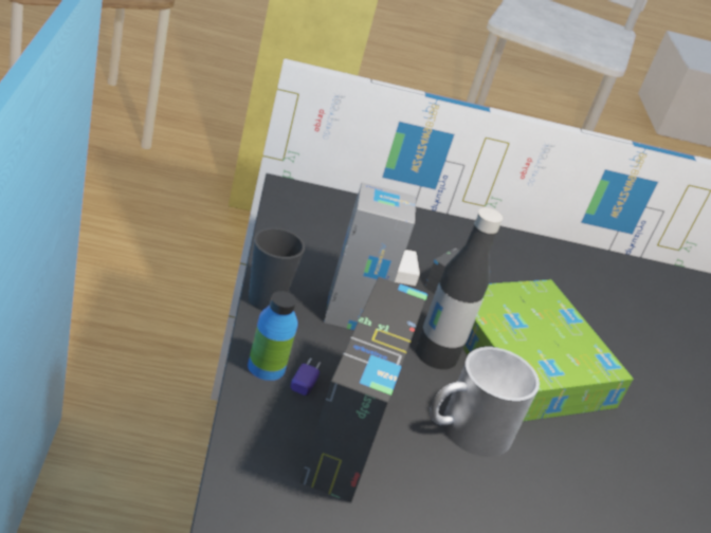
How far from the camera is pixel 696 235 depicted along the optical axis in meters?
1.828

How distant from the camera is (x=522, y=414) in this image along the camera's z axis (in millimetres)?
1175

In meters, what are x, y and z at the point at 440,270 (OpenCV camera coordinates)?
(0.123, 0.005, 1.428)

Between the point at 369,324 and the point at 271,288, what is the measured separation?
237mm

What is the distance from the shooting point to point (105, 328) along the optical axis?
7.223 feet

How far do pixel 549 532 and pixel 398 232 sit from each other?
15.78 inches

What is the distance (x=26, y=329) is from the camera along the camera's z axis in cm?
143.6

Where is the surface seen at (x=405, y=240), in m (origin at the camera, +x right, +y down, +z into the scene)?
(0.063, -0.033, 1.248)

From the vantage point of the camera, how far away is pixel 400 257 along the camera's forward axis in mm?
1263

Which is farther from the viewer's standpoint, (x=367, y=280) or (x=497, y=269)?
(x=497, y=269)

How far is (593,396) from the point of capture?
1.298m

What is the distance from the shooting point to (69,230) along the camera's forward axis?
5.258 ft

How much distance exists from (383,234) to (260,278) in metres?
0.175

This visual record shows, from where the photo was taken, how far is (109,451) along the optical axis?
1925 mm

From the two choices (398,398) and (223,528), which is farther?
(398,398)

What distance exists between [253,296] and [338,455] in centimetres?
32.6

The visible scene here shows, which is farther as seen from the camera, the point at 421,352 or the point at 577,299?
the point at 577,299
